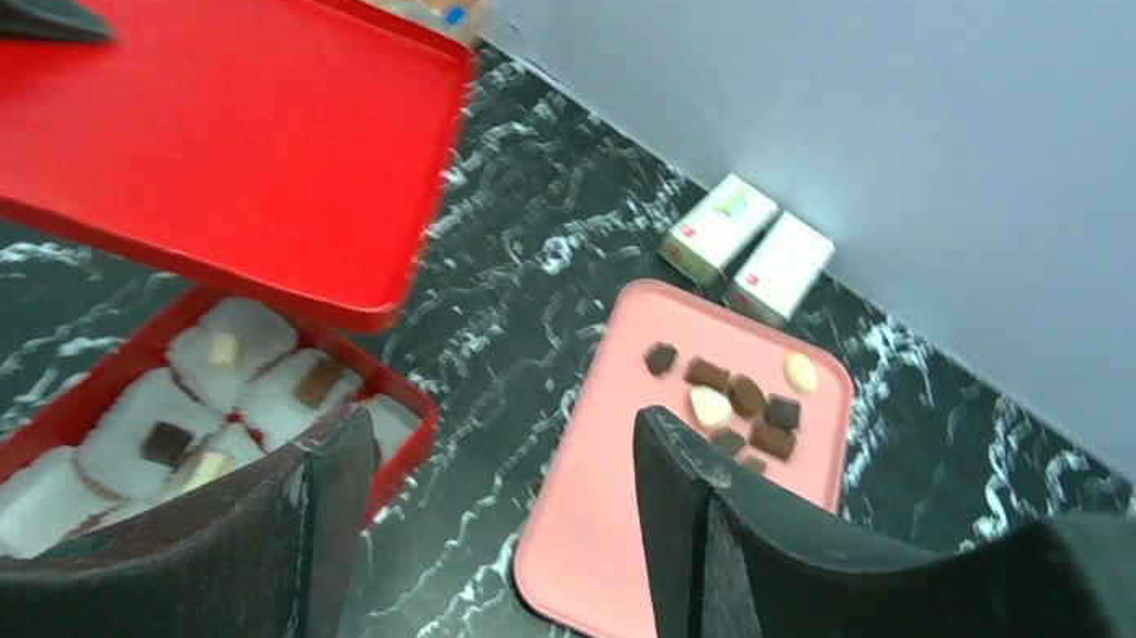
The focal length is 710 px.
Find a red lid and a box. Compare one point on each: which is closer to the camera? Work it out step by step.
Red lid: pixel (226, 147), depth ≈ 27.8 cm
Box: pixel (720, 225), depth ≈ 65.8 cm
Depths: 27.8 < 65.8
Closer: red lid
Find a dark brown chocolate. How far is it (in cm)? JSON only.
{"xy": [663, 353], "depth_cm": 59.8}
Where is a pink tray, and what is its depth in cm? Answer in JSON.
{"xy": [580, 560], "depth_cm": 51.2}
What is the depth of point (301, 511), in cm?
10.2
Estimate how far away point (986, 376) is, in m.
0.666
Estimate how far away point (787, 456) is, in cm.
57.3
